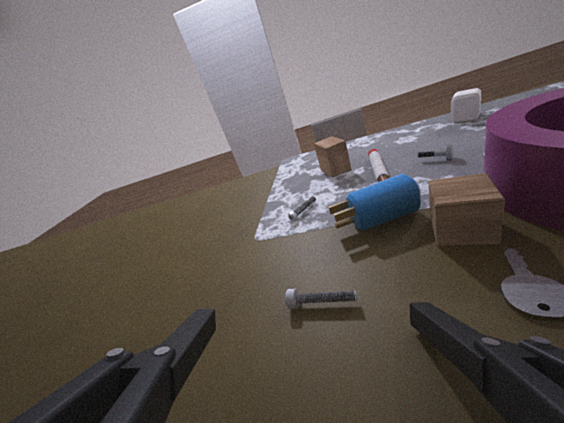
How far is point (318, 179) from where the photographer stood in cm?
30.5

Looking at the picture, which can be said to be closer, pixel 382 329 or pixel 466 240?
pixel 382 329

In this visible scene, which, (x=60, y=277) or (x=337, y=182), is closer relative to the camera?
(x=337, y=182)

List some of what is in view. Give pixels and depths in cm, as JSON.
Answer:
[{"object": "block", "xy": [466, 211], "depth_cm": 14.1}, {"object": "bolt", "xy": [316, 298], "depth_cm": 14.6}, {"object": "marker", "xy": [378, 166], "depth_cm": 25.7}, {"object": "key", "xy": [531, 292], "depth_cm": 11.6}, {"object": "plug", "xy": [378, 203], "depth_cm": 18.0}]

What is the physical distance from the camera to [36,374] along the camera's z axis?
17.7 cm

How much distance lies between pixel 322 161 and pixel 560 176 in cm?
20.2

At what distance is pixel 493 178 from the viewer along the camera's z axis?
16.8 cm

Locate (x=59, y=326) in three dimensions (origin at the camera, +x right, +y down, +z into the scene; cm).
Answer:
(-19.0, 9.8, 21.7)

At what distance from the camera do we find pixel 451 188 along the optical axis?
153mm

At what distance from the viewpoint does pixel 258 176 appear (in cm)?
38.5

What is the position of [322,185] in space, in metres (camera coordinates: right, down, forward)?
(0.045, -0.029, 0.287)

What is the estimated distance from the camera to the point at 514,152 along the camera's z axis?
0.478 ft

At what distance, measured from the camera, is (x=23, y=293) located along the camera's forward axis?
0.30 metres

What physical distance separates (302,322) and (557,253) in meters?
0.14

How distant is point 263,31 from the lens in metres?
1.25

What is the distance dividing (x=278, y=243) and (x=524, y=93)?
37.7 cm

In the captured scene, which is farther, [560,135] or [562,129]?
[562,129]

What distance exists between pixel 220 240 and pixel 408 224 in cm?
17.0
